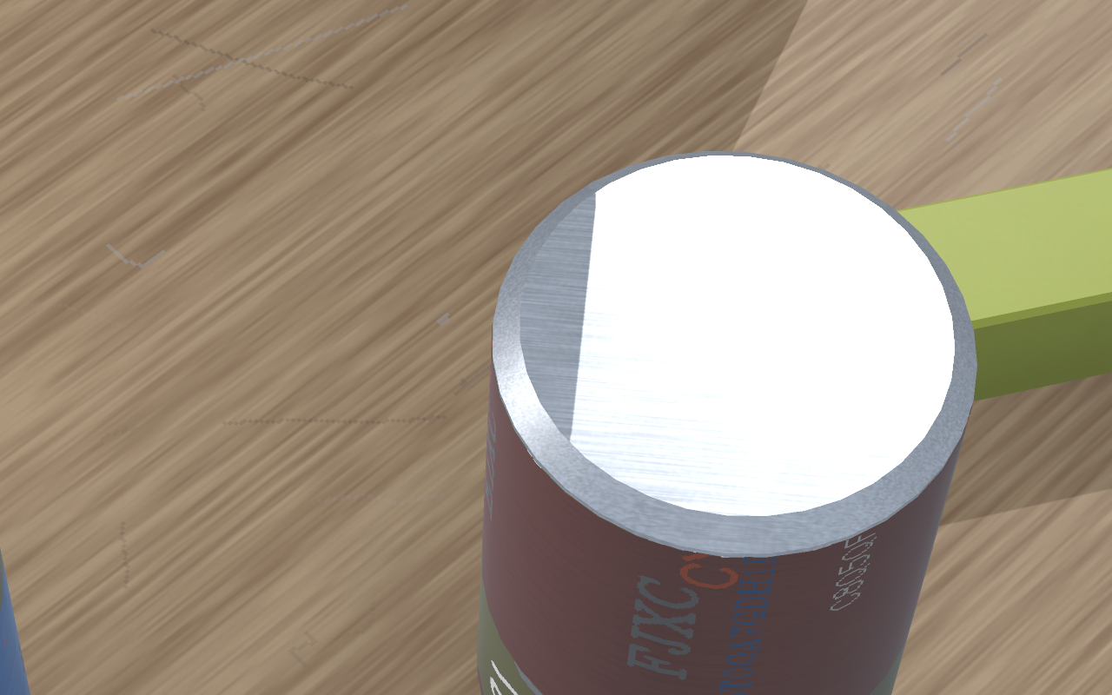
The spot at (249, 505) sits 23 inches from the camera.
The segment joining the spot at (519, 311) and the spot at (756, 535) has a length of 2 inches.
Of the pair the spot at (538, 397) and the spot at (669, 80), the one farther out is the spot at (669, 80).
The can at (717, 435) is at a depth of 18 inches.
Seen from the camera, the spot at (519, 311) lies at a depth of 19 inches.
The spot at (756, 535) is at a depth of 18 inches.
The range from the camera to the spot at (899, 493) is 18 inches.
Looking through the camera, the spot at (531, 278) is about 19 inches away.
